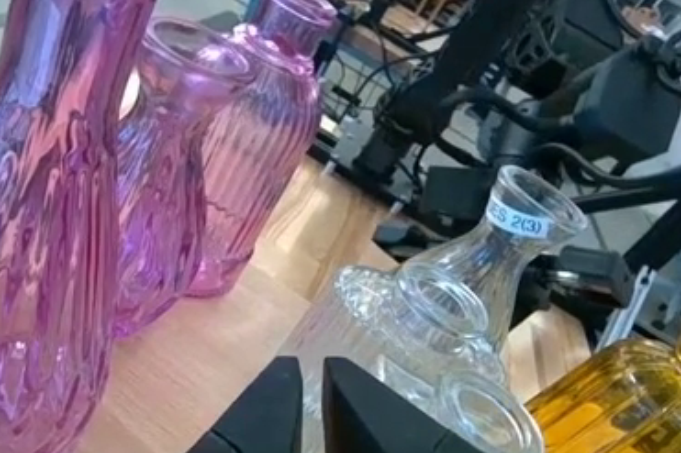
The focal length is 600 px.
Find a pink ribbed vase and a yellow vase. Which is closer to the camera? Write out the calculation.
Pink ribbed vase: pixel (191, 66), depth: about 17.4 cm
Yellow vase: pixel (639, 415), depth: about 19.5 cm
Compare the depths: 17.4 < 19.5
Closer: pink ribbed vase
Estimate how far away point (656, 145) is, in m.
0.358
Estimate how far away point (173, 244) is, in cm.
20.7
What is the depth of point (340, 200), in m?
0.778
